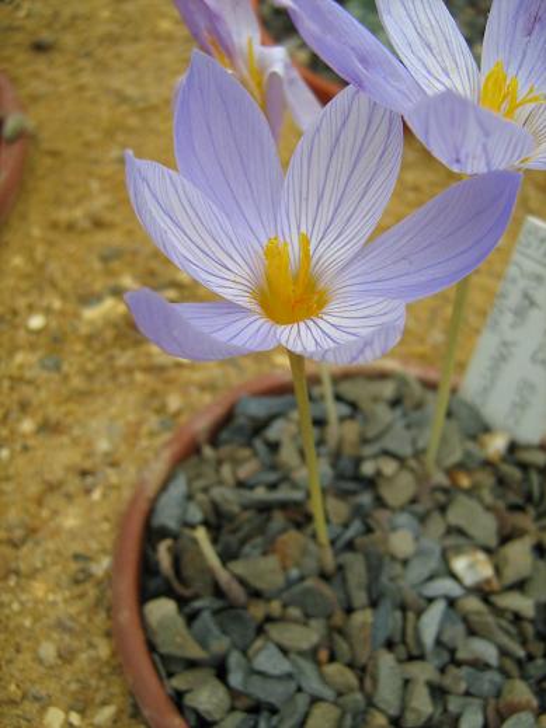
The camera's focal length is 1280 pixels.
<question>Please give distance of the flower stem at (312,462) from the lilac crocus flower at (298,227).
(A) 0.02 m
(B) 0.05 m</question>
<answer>B</answer>
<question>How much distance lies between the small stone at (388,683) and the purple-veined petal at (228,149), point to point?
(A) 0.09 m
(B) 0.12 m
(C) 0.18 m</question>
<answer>B</answer>
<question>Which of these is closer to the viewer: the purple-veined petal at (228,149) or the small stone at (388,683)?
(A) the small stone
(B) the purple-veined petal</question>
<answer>B</answer>
